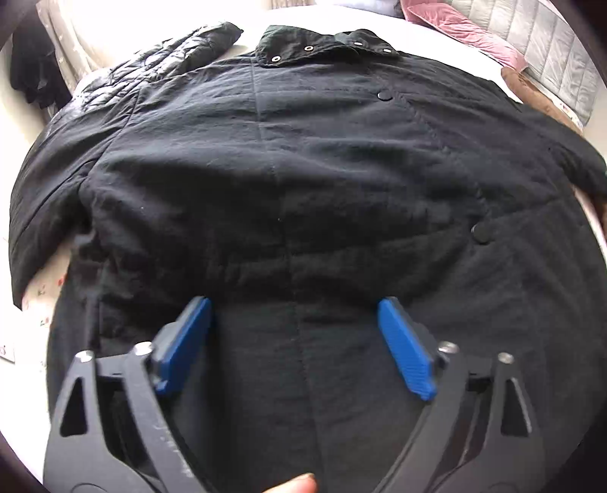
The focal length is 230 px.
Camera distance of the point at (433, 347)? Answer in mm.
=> 68 mm, roughly.
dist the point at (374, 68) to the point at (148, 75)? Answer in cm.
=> My estimate is 34.2 cm.
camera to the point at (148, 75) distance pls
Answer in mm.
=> About 245 mm from the camera.
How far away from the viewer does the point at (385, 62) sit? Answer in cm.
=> Somewhere near 23.9 cm.
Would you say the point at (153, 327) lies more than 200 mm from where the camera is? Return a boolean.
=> false
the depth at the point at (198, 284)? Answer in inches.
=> That's 4.7 in.
